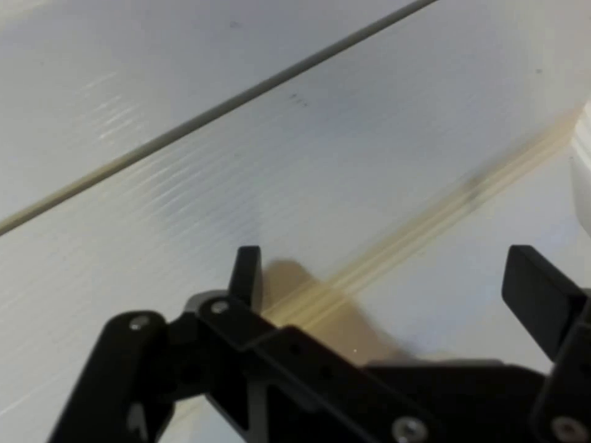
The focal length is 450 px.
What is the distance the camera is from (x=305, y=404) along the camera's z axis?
81 millimetres

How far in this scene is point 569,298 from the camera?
0.409 feet

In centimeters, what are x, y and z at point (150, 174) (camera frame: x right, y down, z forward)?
(-6.1, -2.0, 19.1)

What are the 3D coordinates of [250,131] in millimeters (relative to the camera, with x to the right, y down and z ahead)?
(-20, -40, 202)

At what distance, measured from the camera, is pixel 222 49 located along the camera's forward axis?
0.207m

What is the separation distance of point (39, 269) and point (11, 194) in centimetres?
3.2

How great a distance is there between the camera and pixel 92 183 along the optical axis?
0.187 m

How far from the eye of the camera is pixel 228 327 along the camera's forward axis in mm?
107

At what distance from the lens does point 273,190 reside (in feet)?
0.653

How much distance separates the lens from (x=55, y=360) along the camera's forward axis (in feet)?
0.564

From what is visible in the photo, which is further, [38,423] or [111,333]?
[38,423]

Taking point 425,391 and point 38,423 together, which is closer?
point 425,391

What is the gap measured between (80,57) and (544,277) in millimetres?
198

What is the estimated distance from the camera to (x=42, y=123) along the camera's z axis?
18.7cm

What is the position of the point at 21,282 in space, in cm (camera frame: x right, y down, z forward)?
(-10.5, 2.4, 17.5)

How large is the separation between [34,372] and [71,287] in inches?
1.31

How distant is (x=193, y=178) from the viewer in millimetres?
194

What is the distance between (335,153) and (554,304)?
0.363 ft

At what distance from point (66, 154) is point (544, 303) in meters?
0.184

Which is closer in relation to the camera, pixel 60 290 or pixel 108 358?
pixel 108 358

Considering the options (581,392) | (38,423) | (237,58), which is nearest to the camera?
(581,392)

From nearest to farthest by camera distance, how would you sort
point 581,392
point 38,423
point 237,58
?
point 581,392 → point 38,423 → point 237,58

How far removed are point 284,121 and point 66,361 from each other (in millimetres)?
133
